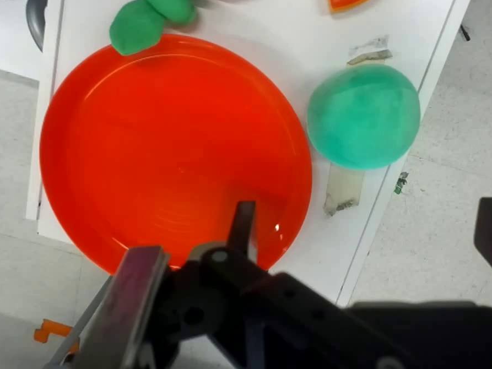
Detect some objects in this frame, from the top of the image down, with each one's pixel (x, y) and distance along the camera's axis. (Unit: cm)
green ball: [366, 117]; 22.1 cm
orange plastic piece: [161, 144]; 28.7 cm
orange plastic piece: [41, 335]; 140.9 cm

